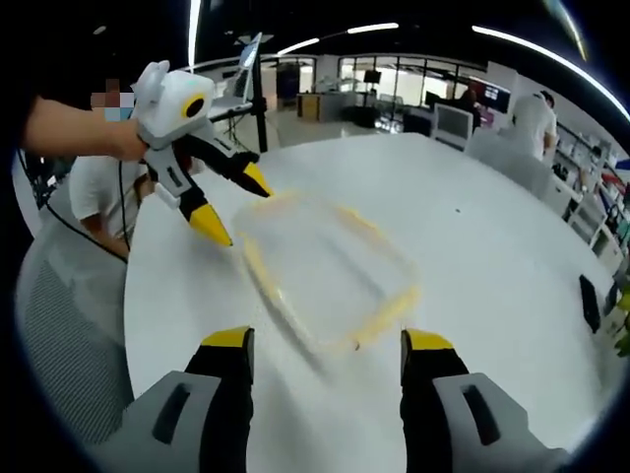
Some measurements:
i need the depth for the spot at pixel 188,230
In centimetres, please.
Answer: About 30.3 centimetres
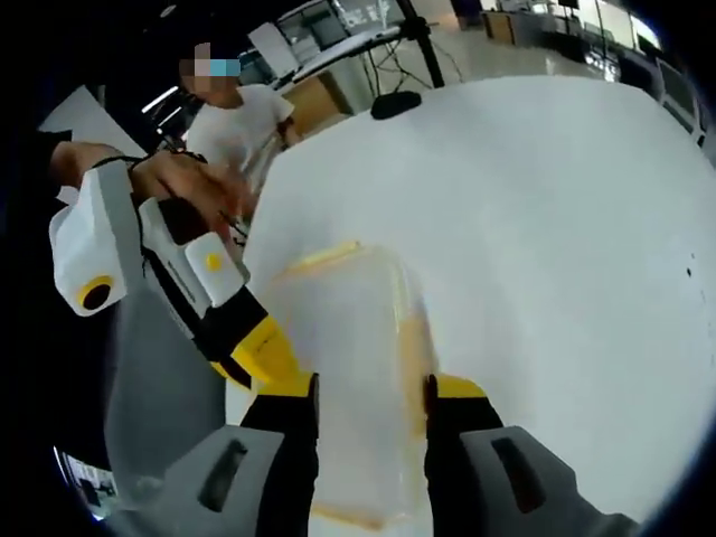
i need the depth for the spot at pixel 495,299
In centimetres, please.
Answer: About 16.9 centimetres
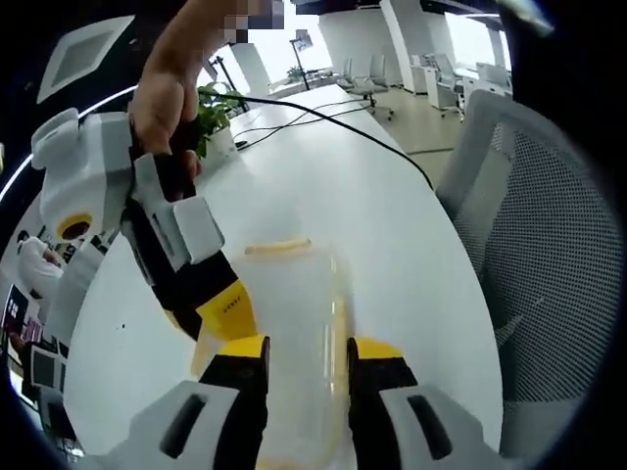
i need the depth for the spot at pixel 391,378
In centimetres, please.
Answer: About 6.3 centimetres
